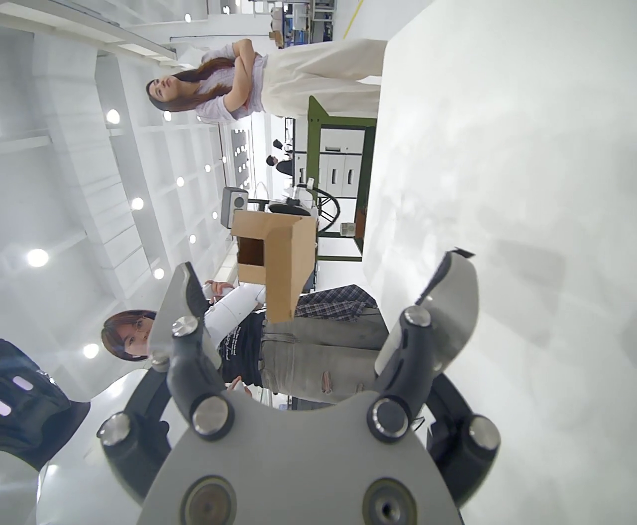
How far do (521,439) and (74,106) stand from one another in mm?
5801

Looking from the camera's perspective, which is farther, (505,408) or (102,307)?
(102,307)

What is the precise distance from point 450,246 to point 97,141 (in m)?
5.657

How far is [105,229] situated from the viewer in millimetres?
3999

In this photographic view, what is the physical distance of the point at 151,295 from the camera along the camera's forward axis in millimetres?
4766

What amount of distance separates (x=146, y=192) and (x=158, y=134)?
4.516 ft

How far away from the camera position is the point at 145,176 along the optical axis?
15.020ft

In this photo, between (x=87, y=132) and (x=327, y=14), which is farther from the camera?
(x=327, y=14)

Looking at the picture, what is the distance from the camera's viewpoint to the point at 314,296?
38.75 inches

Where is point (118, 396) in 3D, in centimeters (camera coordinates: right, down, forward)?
(-35.8, 27.6, 40.8)

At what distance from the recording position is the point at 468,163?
273mm

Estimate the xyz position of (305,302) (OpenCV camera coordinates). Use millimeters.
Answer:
(-29, 218, 963)

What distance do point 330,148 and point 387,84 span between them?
1.313m

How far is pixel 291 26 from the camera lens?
14.336 ft

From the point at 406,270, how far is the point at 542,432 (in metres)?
0.297

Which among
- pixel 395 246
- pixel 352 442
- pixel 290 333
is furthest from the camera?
pixel 290 333

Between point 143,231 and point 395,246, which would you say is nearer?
point 395,246

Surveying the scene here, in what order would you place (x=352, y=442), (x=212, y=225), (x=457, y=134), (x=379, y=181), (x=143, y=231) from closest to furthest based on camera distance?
(x=352, y=442) → (x=457, y=134) → (x=379, y=181) → (x=143, y=231) → (x=212, y=225)

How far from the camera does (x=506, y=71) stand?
209 mm

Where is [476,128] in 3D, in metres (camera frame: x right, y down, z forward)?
(0.184, -0.135, 0.257)

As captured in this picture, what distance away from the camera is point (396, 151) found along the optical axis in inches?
18.91

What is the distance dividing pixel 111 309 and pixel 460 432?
5544 mm

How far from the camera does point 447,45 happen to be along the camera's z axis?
0.295 metres
